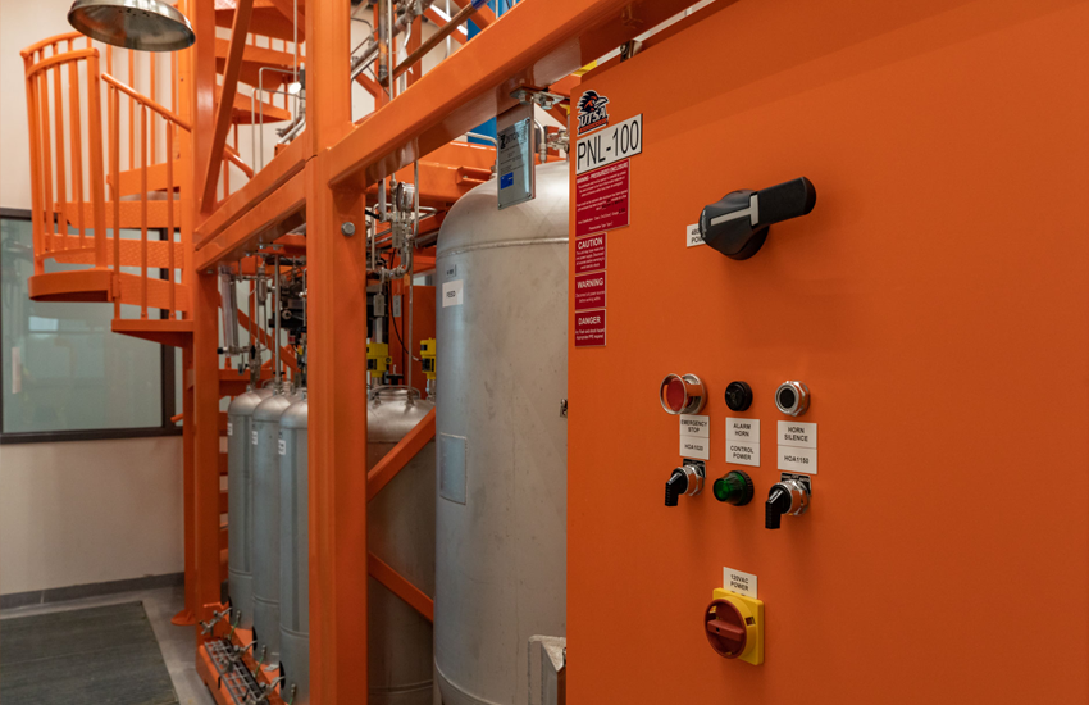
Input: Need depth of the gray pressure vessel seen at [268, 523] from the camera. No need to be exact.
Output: The depth is 15 ft.
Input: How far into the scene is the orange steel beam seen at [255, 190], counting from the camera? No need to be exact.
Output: 13 ft or so.
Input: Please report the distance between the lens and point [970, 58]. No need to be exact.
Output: That's 6 ft.
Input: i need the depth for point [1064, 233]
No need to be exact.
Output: The camera is 6 ft from point [1064, 233].
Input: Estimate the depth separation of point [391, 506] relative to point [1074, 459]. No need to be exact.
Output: About 7 ft further away.
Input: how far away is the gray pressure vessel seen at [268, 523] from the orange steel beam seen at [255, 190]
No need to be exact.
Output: Approximately 5 ft.
